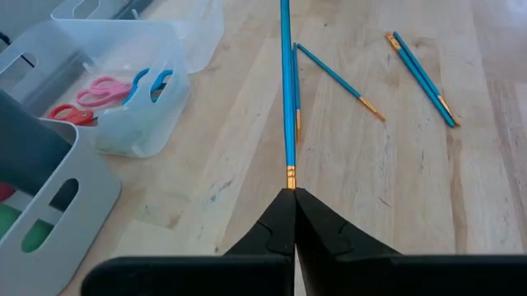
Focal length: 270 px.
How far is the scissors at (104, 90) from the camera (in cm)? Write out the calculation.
Physical size ≈ 6.8 cm
Edges: (75, 100), (126, 83)
Size in the image = sqrt((126 - 75)^2 + (100 - 83)^2) = 54 px
Distance from the camera = focal length * physical size / size in the image = 270 * 6.8 / 54 = 34.0 cm
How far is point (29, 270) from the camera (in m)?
0.189
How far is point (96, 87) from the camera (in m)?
0.355
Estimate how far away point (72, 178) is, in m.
0.213
